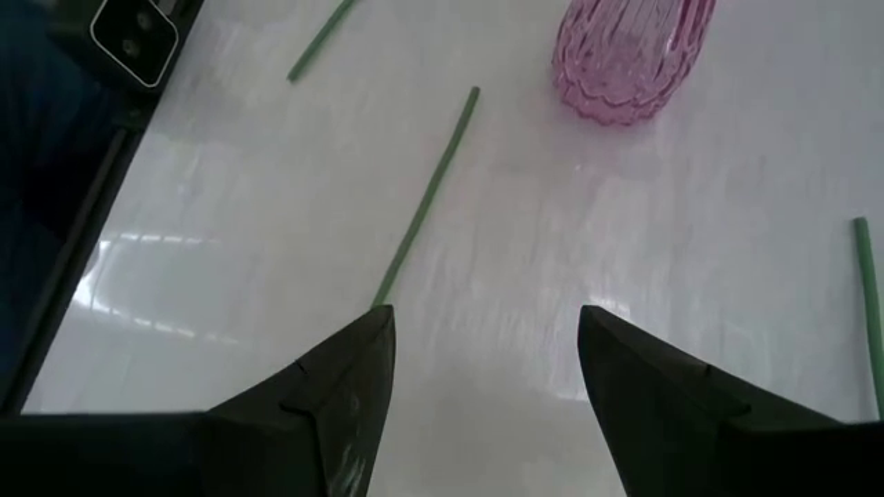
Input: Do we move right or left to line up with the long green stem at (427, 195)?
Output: left
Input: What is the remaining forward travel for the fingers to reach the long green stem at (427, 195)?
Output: 13.6 cm
